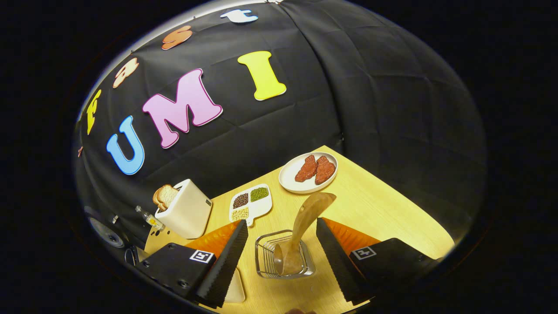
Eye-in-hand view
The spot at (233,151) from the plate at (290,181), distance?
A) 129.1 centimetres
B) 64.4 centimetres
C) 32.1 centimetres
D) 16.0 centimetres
C
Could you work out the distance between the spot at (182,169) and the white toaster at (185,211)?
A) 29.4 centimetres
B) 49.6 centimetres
A
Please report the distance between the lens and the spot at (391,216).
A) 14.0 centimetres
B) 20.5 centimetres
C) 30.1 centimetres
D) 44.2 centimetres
B
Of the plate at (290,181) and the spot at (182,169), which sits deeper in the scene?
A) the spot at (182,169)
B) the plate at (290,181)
A
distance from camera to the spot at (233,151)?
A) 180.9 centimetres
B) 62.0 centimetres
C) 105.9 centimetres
B
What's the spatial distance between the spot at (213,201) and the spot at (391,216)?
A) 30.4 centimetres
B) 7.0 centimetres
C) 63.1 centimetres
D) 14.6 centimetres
C
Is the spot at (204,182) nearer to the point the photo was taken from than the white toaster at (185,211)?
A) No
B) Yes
A
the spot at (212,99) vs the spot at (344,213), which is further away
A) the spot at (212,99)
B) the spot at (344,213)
A
